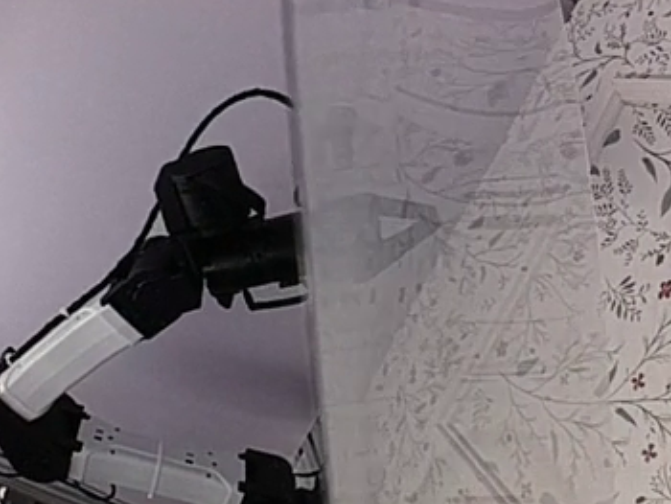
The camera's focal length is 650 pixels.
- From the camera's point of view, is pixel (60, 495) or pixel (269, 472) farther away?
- Pixel (60, 495).
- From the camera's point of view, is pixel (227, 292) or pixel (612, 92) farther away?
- Pixel (612, 92).
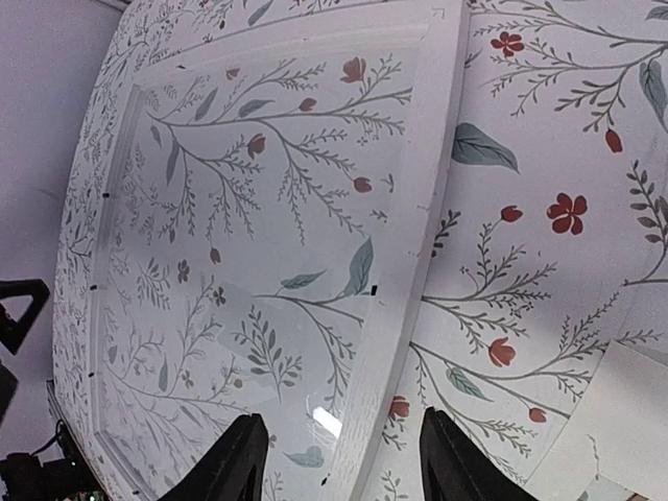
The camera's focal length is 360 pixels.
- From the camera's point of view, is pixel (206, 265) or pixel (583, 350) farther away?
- Pixel (206, 265).
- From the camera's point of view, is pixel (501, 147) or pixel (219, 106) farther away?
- Pixel (219, 106).
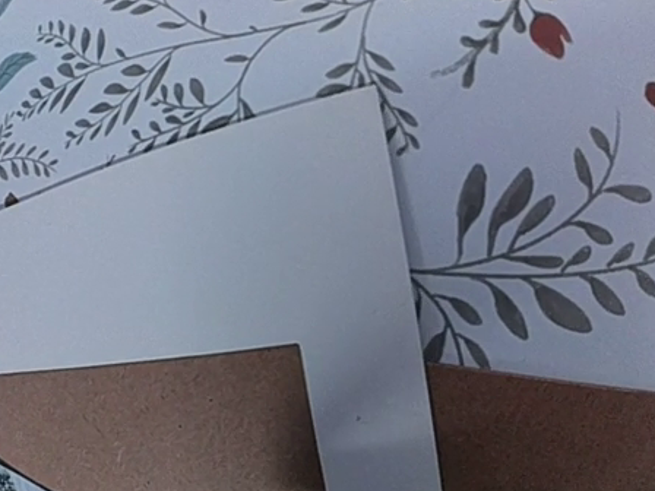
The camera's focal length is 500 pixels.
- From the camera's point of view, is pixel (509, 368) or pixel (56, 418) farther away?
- Pixel (56, 418).
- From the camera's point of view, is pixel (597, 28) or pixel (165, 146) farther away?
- Pixel (165, 146).
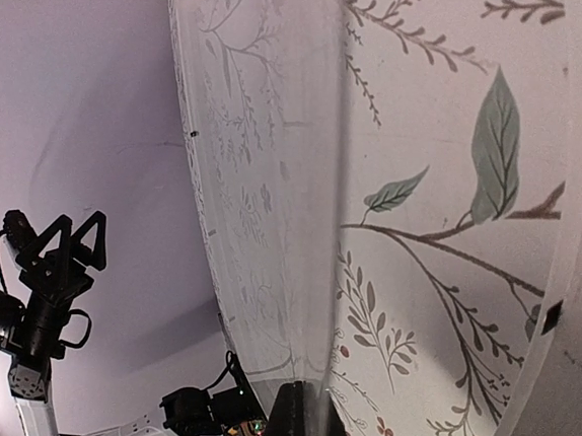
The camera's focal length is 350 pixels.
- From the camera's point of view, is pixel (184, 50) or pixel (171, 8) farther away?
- Pixel (171, 8).
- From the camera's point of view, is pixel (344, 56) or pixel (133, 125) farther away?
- Pixel (133, 125).
